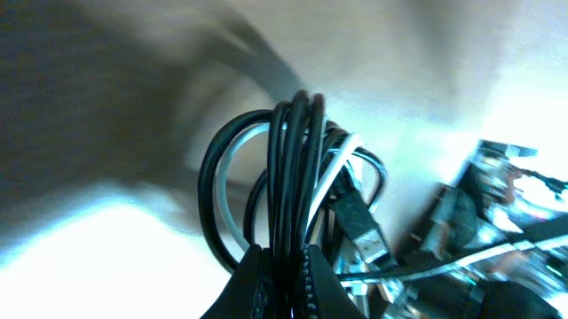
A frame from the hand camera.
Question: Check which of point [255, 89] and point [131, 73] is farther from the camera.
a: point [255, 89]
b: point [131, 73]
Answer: a

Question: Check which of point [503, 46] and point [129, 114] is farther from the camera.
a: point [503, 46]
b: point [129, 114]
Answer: a

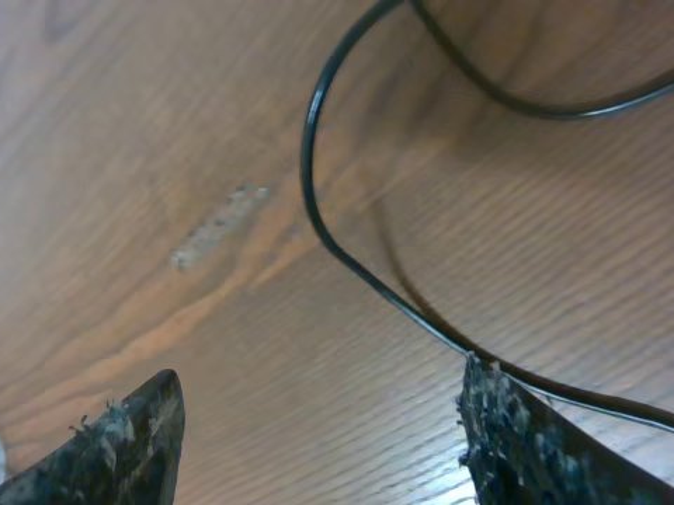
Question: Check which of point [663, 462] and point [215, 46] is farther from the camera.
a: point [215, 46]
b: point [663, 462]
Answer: a

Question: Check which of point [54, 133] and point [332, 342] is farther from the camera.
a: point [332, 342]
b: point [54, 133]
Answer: b

